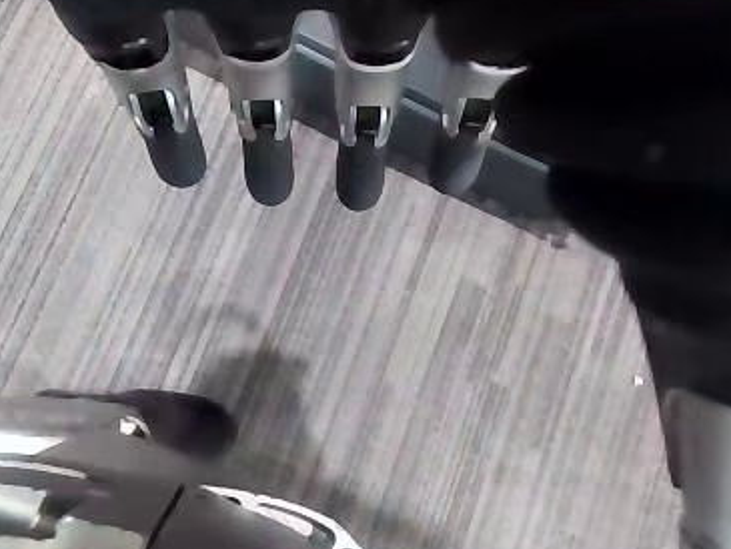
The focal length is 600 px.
how far is it point (227, 425) to point (511, 545)
Use cm. Round it.
32 cm
Seen from the camera, which is farther off, point (43, 165) or point (645, 305)?
Point (43, 165)
Checking: how far is point (227, 425) from my camera right now in cm? Round it.
57 cm
